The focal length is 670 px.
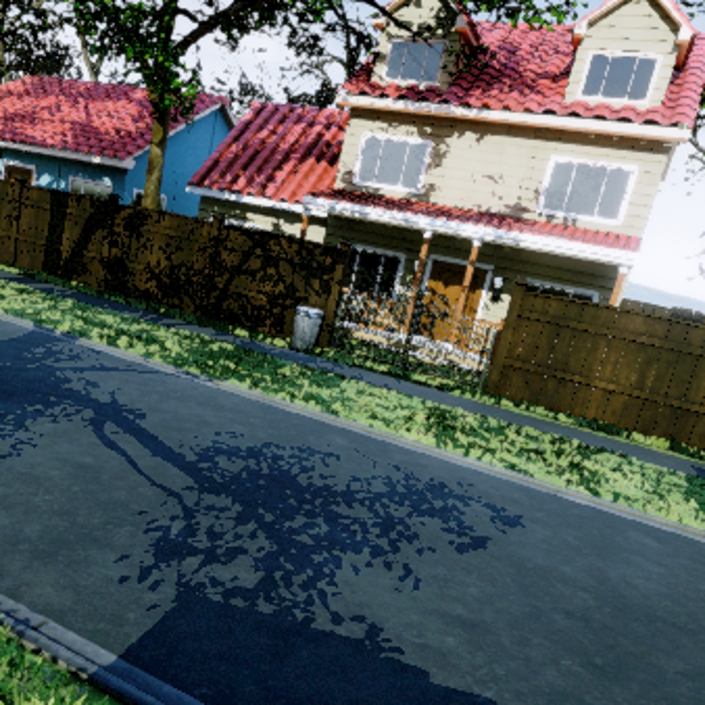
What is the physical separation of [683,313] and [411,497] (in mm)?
22861

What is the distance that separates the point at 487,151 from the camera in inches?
714

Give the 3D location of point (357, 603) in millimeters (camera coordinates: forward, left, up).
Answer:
(5276, -24, -2031)

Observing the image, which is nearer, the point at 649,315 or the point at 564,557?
the point at 564,557

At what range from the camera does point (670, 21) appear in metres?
16.7

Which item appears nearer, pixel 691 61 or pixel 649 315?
pixel 649 315

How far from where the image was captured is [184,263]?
1686 centimetres

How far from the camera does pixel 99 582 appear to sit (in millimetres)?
4658

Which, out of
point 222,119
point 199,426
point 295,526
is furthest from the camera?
point 222,119

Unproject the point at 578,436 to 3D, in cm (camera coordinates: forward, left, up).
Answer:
(1280, -407, -160)

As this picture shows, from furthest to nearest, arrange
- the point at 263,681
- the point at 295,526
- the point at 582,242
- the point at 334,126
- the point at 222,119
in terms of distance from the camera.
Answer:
the point at 222,119 > the point at 334,126 > the point at 582,242 > the point at 295,526 > the point at 263,681

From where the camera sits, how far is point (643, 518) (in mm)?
9327

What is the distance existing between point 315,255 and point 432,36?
7090mm

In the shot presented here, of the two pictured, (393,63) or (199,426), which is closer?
(199,426)

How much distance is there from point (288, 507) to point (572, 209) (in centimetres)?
1337

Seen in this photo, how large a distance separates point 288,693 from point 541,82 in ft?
57.2

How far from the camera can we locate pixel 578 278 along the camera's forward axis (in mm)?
17635

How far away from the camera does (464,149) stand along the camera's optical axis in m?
18.3

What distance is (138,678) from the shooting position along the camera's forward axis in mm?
3814

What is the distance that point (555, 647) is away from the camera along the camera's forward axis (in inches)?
211

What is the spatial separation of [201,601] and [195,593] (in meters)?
0.12

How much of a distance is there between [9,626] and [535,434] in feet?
32.7

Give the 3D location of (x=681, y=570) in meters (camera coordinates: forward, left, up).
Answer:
(7.68, -3.55, -2.43)
